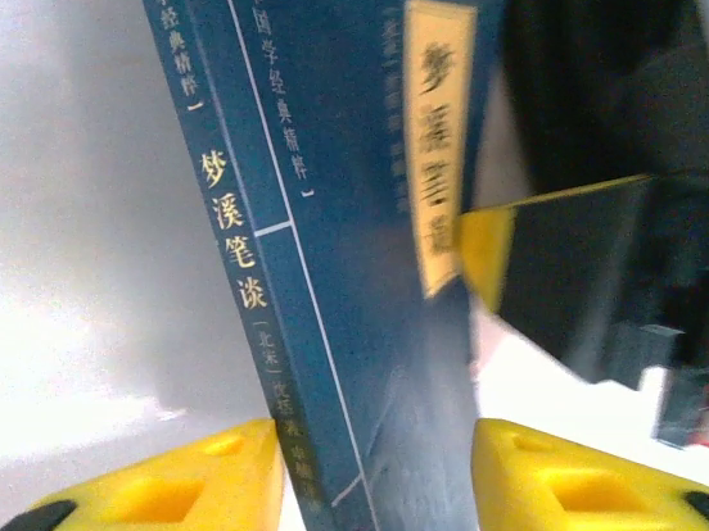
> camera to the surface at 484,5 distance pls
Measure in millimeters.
153 mm.
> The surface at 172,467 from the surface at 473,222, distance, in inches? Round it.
Estimated: 5 in.
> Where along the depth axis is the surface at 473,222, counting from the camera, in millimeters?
160 mm from the camera.
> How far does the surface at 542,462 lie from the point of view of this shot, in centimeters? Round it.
Close to 7 cm.
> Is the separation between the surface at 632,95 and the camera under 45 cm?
Yes.
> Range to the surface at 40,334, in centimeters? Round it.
The depth is 12 cm.
